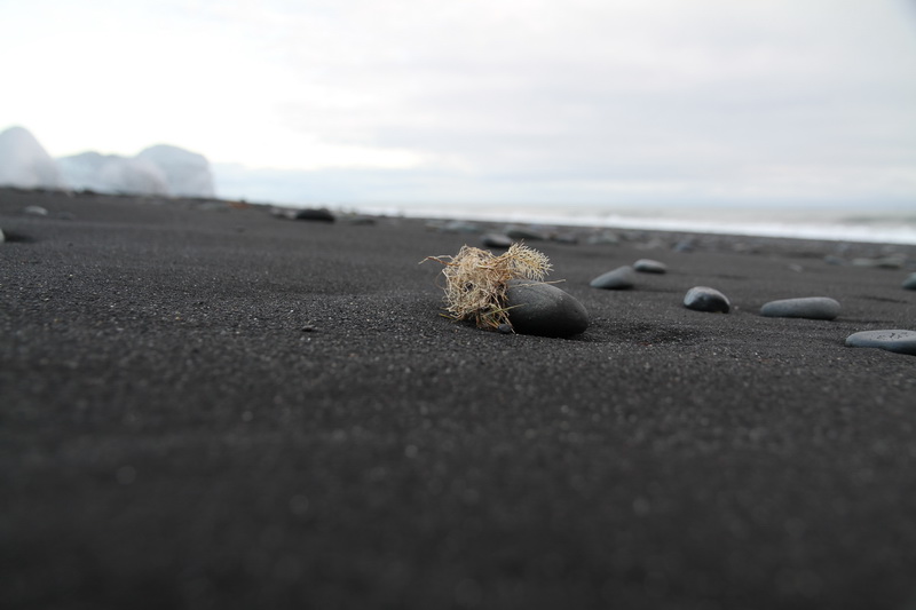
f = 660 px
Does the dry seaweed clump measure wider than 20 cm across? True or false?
False.
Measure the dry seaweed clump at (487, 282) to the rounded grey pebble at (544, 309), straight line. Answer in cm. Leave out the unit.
3.8
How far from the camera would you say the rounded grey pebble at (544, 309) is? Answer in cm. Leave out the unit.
38.5
